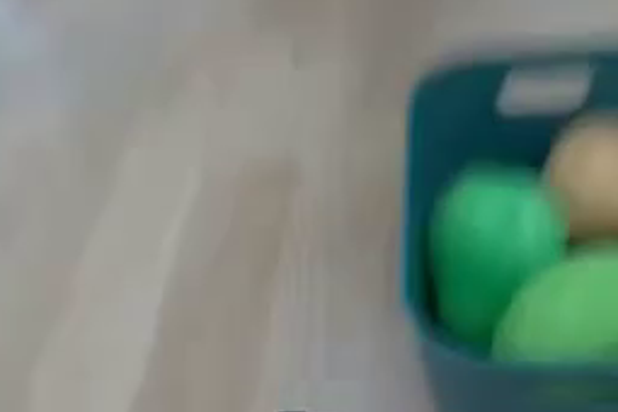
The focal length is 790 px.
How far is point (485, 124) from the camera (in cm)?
29.7
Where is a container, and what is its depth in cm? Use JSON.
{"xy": [495, 105], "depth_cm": 29.4}
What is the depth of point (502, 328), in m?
0.243
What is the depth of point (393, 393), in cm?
28.4
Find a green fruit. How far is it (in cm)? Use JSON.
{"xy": [495, 229], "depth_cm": 26.3}
